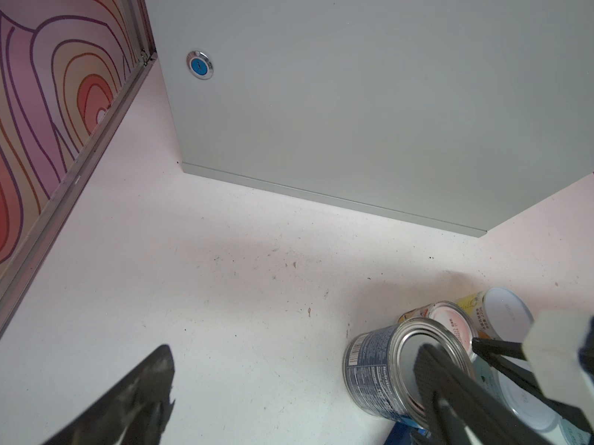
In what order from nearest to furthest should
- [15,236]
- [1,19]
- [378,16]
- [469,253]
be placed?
[378,16], [1,19], [15,236], [469,253]

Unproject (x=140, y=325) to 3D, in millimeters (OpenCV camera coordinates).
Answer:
(-180, 111, 287)

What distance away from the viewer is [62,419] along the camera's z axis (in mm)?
239

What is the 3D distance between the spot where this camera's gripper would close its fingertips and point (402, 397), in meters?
0.17

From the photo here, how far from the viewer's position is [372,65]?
23.3 cm

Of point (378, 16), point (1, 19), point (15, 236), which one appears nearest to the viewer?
point (378, 16)

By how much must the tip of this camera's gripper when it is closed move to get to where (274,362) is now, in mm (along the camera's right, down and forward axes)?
(-26, 107, 206)

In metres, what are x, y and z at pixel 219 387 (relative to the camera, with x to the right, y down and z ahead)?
(-0.086, 0.171, 0.278)

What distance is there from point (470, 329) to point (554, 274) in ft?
1.06

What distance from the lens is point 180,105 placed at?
0.29m

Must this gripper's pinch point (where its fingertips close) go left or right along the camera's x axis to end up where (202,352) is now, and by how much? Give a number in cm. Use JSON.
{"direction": "left", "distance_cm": 10.7}

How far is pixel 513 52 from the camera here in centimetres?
21.3

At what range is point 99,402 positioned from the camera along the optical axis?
2.59 inches

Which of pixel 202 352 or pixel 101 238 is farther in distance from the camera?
pixel 101 238

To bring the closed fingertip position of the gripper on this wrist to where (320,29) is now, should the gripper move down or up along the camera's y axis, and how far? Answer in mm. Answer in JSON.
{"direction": "up", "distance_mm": 206}

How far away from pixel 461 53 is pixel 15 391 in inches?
20.03

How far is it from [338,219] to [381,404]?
0.24 meters

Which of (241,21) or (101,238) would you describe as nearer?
(241,21)

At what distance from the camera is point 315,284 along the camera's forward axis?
1.165 ft

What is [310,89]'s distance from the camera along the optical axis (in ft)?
0.85

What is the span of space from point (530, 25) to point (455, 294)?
33.0 centimetres

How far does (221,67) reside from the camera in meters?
0.25

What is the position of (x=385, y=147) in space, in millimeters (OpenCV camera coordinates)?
(110, -88, 312)

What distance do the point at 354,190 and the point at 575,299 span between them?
44.8 cm

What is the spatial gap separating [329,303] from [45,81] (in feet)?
1.58

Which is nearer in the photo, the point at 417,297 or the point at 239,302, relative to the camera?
the point at 239,302

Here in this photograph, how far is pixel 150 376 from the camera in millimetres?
81
